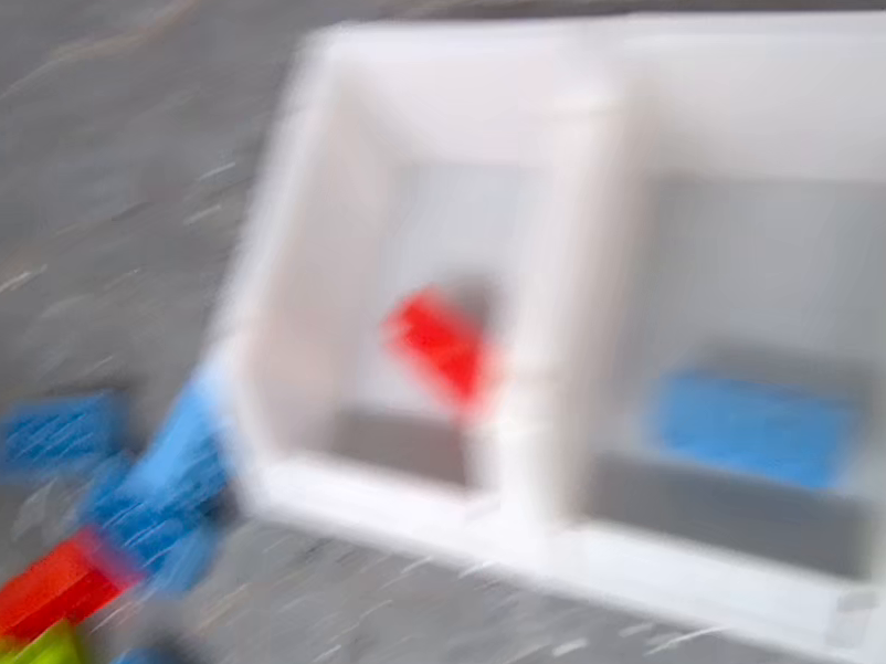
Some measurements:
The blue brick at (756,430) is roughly 29mm across.
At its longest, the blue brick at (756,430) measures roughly 64mm.
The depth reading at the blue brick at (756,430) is 251mm.
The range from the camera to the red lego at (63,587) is 333mm.
